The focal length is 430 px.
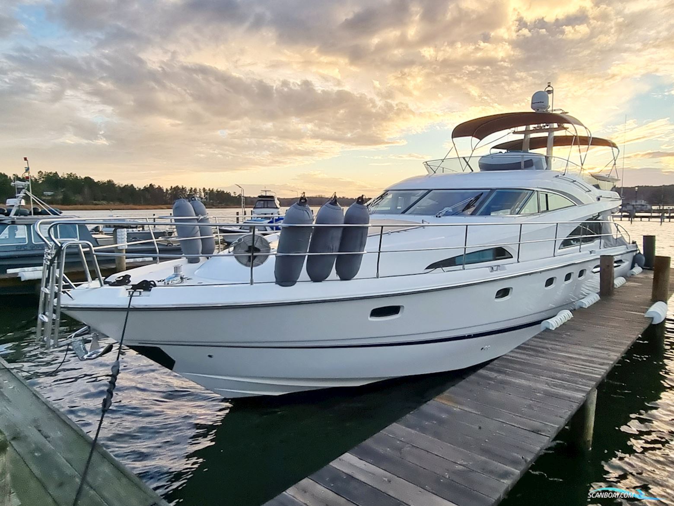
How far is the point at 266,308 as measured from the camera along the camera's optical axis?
171 inches

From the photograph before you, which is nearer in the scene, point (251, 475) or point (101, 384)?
point (251, 475)

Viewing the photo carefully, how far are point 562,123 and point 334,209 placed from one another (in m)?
6.78

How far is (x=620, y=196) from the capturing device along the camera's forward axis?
992cm

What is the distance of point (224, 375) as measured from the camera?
15.5ft

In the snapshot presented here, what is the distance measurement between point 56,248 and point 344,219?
2.83 metres

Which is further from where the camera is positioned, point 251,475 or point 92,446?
point 251,475

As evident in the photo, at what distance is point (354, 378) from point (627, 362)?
16.8 feet

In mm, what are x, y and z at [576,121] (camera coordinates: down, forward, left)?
(-2661, 8703, -4853)

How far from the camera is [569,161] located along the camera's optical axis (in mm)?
8227

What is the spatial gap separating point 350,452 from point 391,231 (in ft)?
11.5

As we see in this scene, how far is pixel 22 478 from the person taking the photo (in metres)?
3.14

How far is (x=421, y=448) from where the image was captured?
10.8ft

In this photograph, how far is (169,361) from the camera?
457 centimetres

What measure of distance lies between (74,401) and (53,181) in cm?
5696

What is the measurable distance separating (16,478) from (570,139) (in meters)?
11.3

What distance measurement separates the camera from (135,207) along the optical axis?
45.9 metres

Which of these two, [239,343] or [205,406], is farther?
[205,406]

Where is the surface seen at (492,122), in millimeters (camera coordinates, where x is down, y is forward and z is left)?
(-2738, 8984, -3254)

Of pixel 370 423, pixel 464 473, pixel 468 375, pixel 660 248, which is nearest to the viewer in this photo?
pixel 464 473

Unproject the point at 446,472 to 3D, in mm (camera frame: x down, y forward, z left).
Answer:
(1537, 3006, -765)

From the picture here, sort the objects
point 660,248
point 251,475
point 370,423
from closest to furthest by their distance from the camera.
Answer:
point 251,475 < point 370,423 < point 660,248

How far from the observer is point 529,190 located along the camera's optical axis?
6.77 meters
